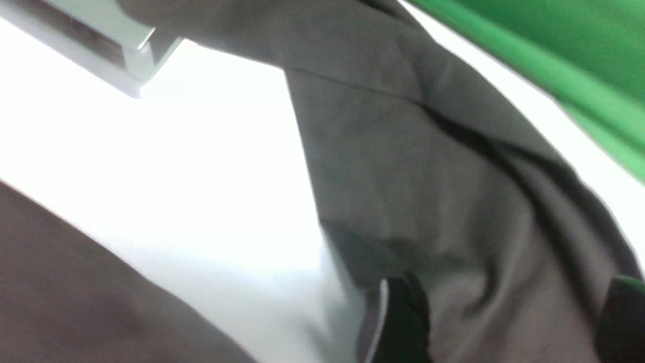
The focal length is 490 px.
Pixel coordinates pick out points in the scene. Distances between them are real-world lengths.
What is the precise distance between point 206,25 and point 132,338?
0.547 ft

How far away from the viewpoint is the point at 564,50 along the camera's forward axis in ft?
0.787

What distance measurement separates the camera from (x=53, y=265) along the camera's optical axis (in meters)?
0.238

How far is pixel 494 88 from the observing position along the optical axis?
0.254m

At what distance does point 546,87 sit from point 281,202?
151 mm

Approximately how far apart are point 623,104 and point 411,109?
4.05 inches

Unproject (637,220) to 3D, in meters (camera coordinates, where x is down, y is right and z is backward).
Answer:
(0.019, 0.159, -0.243)

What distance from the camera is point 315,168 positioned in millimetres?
251

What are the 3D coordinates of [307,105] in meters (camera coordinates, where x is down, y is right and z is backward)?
(-0.040, -0.008, -0.259)

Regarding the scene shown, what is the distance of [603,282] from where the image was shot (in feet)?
0.764

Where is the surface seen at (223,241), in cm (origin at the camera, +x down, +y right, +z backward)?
(3.0, -5.0, -24.6)

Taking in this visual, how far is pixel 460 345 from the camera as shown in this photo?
22.5 centimetres

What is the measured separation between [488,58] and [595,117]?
0.062 meters

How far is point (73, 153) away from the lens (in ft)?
0.844

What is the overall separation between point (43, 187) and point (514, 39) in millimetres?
252

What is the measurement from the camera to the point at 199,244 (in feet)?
0.808

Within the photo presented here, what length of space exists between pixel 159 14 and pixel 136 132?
2.65 inches

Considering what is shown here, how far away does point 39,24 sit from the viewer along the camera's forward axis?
0.271m
